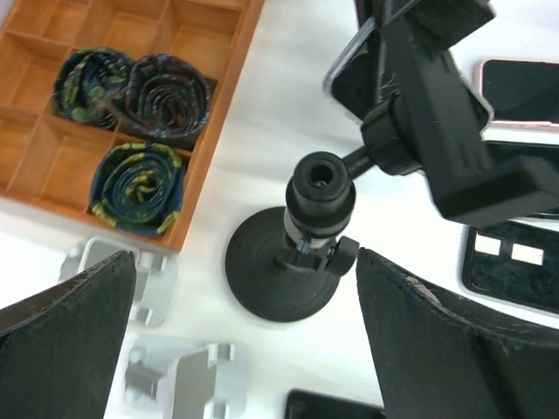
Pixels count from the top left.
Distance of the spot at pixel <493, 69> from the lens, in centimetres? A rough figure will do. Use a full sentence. The estimated depth of the spot at pixel <493, 69> from the camera is 42 centimetres.
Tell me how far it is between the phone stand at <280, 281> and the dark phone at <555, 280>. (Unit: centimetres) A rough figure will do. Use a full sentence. The direct distance between the phone stand at <280, 281> and the dark phone at <555, 280> works out to 25 centimetres.
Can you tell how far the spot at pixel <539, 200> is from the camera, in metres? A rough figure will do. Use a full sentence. In this image, the depth of the spot at pixel <539, 200> is roughly 0.10 metres.
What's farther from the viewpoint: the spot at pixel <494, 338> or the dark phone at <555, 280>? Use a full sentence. Ranking the spot at pixel <494, 338> and the dark phone at <555, 280> by depth, the farther comes out as the dark phone at <555, 280>.
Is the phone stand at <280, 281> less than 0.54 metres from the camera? yes
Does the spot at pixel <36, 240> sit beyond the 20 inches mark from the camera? no
